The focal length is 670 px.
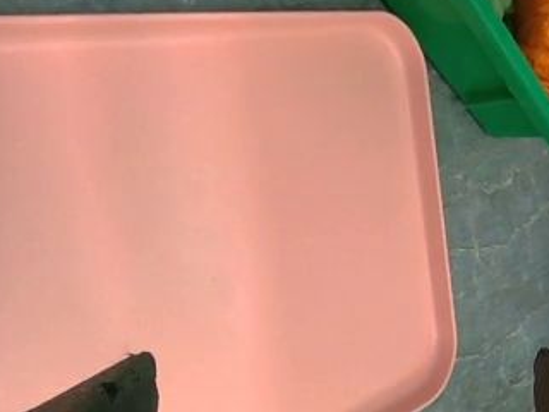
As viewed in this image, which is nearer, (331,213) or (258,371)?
(258,371)

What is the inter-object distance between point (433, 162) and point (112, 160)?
0.623 feet

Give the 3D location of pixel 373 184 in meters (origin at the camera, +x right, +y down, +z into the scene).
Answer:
(0.054, -0.011, 0.365)

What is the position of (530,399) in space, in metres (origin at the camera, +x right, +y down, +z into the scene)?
(0.194, 0.146, 0.479)

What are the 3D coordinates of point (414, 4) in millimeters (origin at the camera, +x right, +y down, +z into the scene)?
(74, -105, 360)

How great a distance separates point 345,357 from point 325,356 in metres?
0.015

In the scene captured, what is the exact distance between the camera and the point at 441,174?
0.409 metres

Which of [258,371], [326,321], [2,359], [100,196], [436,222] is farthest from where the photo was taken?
[436,222]

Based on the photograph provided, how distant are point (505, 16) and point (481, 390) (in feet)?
0.793

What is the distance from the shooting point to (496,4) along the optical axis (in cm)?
38.5

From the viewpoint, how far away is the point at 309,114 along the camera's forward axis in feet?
1.107

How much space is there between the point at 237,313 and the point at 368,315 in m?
0.087

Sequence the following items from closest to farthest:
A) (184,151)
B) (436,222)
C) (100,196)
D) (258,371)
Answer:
(100,196) → (184,151) → (258,371) → (436,222)

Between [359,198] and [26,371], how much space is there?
18.5cm

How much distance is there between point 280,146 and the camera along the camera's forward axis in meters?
0.325

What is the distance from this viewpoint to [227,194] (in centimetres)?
30.7

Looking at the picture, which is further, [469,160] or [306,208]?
[469,160]

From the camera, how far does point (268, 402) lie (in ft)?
1.048

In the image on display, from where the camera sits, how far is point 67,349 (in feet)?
0.854

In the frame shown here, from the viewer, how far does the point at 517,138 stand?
1.523 ft

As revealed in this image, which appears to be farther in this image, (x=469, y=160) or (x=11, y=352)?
(x=469, y=160)

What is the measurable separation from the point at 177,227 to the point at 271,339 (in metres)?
0.074

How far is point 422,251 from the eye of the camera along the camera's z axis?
1.289 ft
